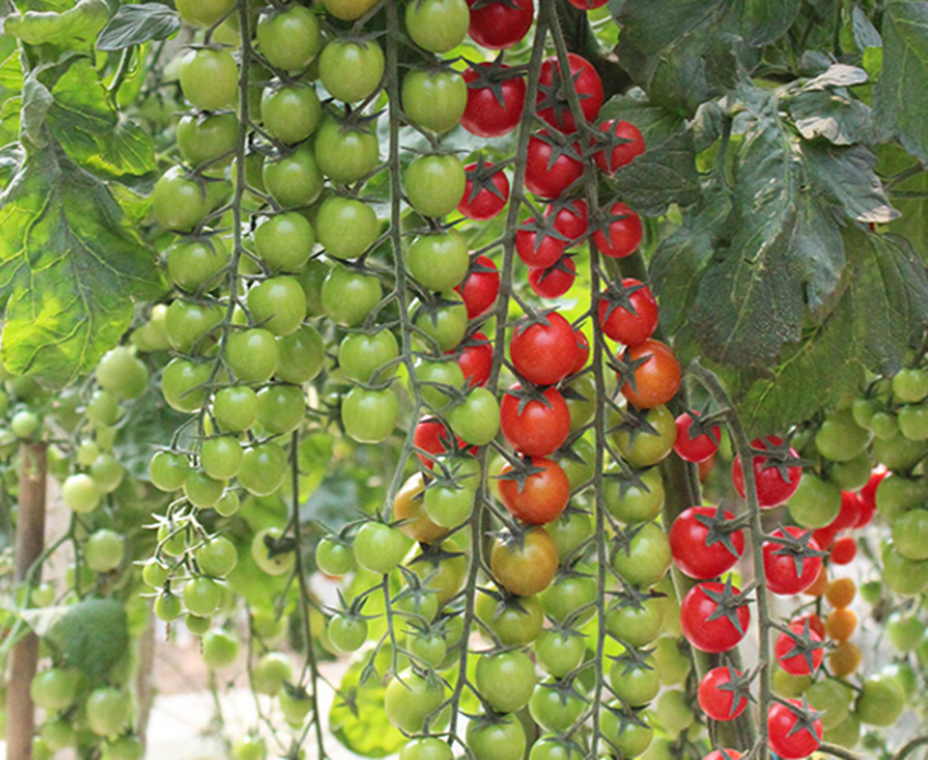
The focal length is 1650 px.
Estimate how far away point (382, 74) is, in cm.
51.8
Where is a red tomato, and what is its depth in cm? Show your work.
Position in the image: (700, 546)
Opposite edges: (677, 515), (727, 570)
Span in the image = √((727 − 677)² + (570 − 515)²) = 74 px
Physical span ≈ 2.6 cm
Distance = focal length × physical span ÷ span in the image = 1650 × 2.6 ÷ 74 = 58.0 cm
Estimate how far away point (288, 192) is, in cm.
52.3
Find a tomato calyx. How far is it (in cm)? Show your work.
Position in the image: (795, 547)
Opposite edges: (764, 536), (827, 556)
Span in the image = √((827 − 764)² + (556 − 536)²) = 66 px
Physical span ≈ 2.3 cm
Distance = focal length × physical span ÷ span in the image = 1650 × 2.3 ÷ 66 = 57.5 cm
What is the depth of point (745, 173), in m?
0.534
